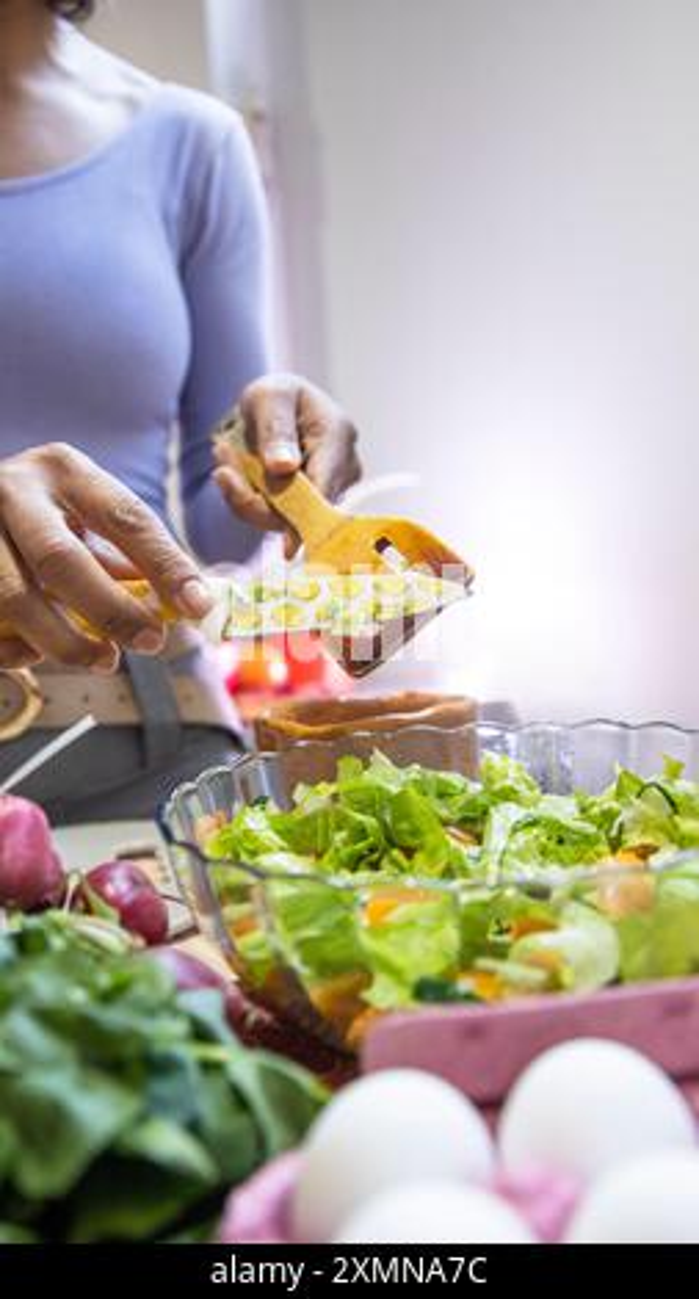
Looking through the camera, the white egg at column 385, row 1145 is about 0.597 m away.
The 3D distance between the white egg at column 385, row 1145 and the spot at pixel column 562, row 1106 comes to 0.056 m.
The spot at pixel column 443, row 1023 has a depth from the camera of 0.674 m.
